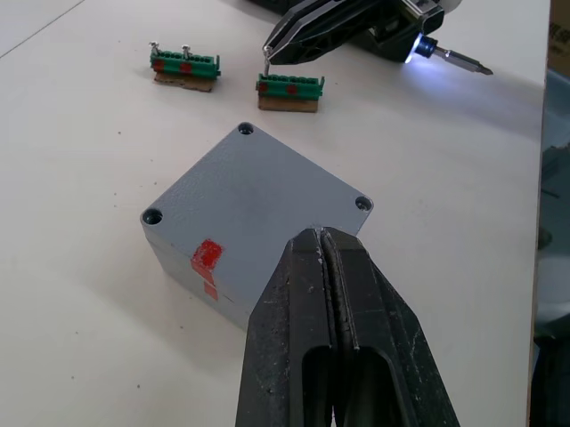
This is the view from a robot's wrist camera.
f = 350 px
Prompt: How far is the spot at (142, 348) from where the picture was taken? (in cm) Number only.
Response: 16.8

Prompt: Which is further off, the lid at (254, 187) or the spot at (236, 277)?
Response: lid at (254, 187)

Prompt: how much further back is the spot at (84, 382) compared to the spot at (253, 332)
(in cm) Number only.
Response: 9.4

